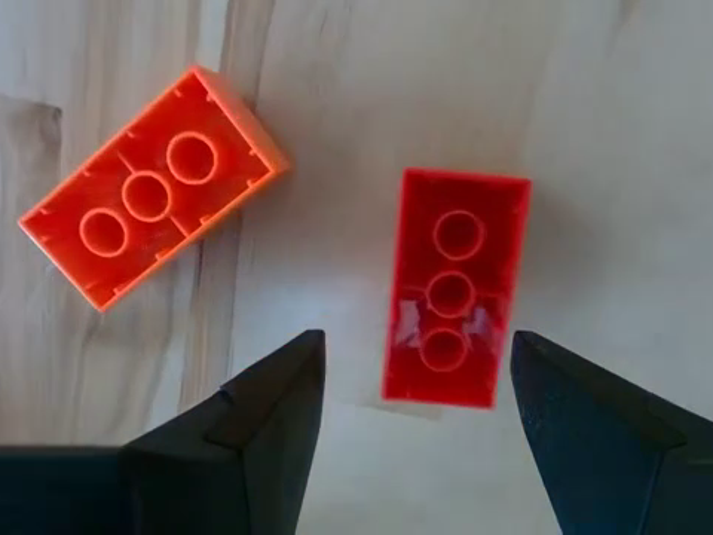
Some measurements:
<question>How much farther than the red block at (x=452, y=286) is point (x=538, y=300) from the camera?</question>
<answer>23 mm</answer>
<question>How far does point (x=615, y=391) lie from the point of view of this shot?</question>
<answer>74 mm</answer>
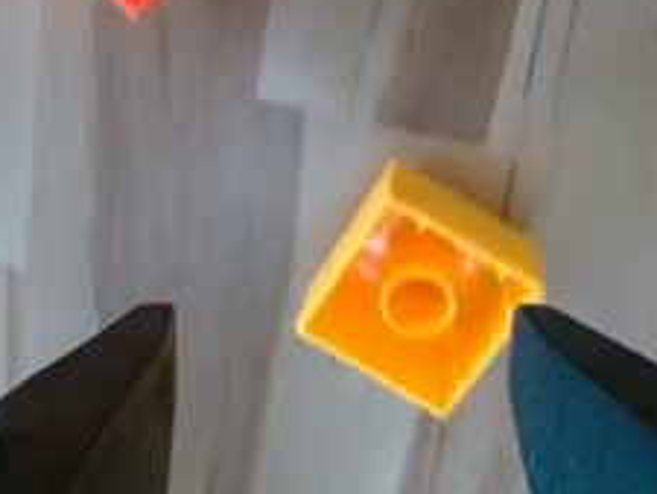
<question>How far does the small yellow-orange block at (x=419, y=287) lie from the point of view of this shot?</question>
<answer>171 mm</answer>
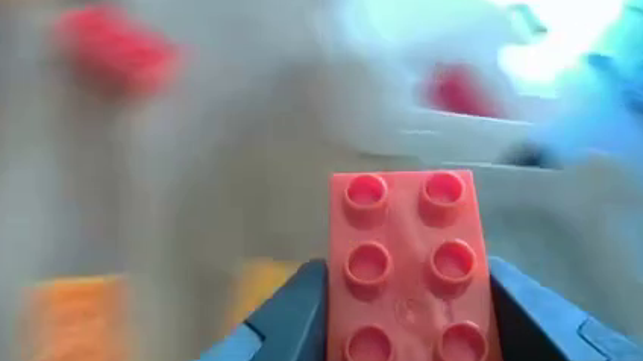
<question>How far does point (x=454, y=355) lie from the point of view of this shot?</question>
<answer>82 mm</answer>
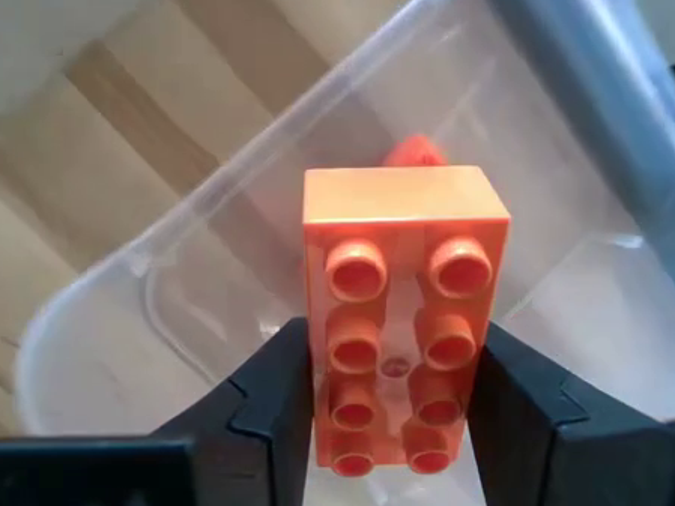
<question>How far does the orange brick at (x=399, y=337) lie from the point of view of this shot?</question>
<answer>84 mm</answer>
